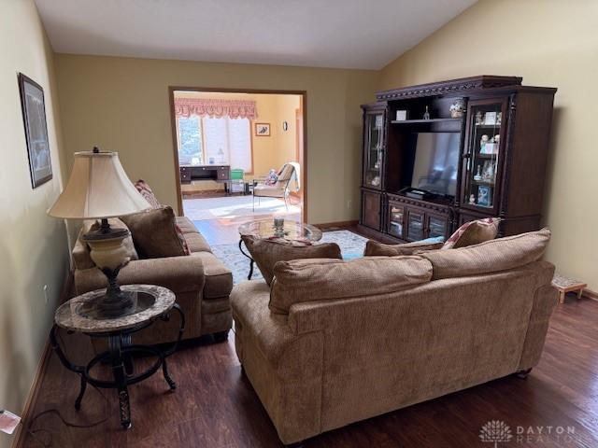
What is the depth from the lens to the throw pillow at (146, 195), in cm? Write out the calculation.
Edge pixels: (137, 180), (159, 207)
Physical size across the view ≈ 34.5 cm
Size in the image = sqrt((159 - 137)^2 + (207 - 180)^2) = 35 px
Focal length ≈ 410 px
Depth = focal length * physical size / size in the image = 410 * 34.5 / 35 = 404.1 cm
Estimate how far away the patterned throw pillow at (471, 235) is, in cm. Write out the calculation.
Edge pixels: (444, 242), (498, 230)
Physical size across the view ≈ 30.7 cm
Size in the image = sqrt((498 - 444)^2 + (242 - 230)^2) = 55 px
Depth = focal length * physical size / size in the image = 410 * 30.7 / 55 = 228.9 cm
